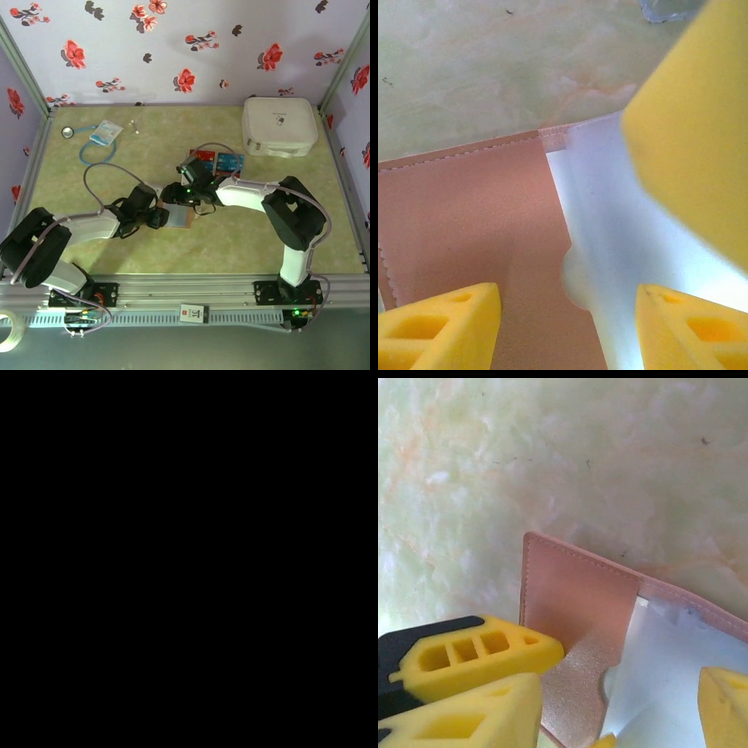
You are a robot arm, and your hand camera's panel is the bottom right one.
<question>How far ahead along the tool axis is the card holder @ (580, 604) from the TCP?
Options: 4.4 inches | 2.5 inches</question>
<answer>2.5 inches</answer>
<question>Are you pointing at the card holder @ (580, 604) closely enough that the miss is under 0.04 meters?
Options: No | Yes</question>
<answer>Yes</answer>
